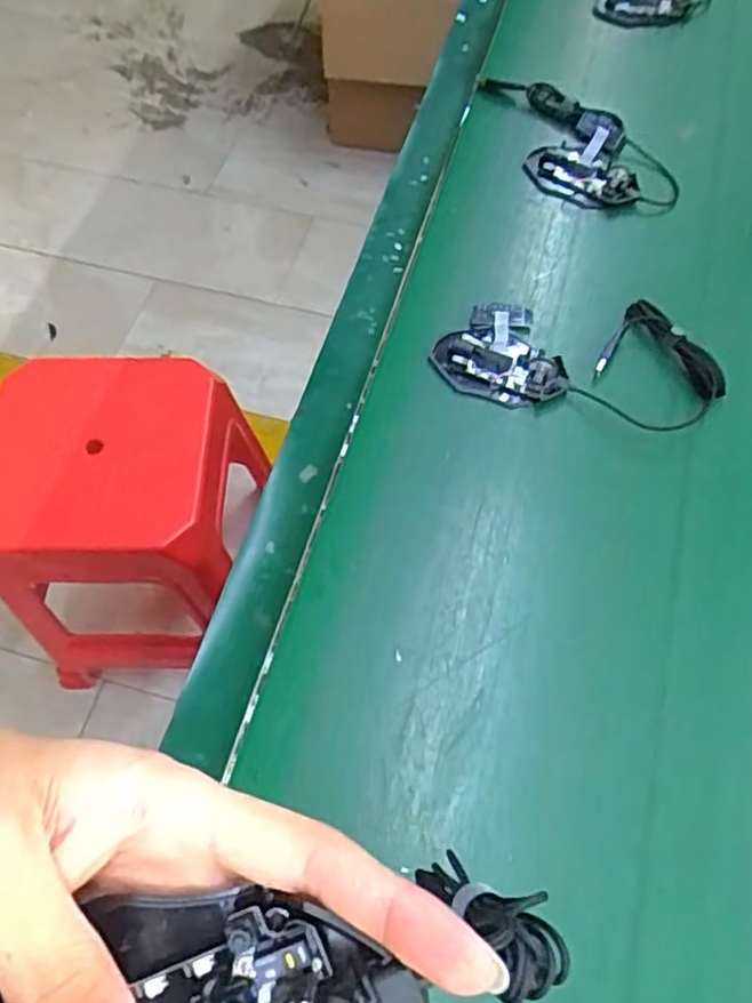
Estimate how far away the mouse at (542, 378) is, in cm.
62.7
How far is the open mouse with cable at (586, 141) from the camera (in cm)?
76.4
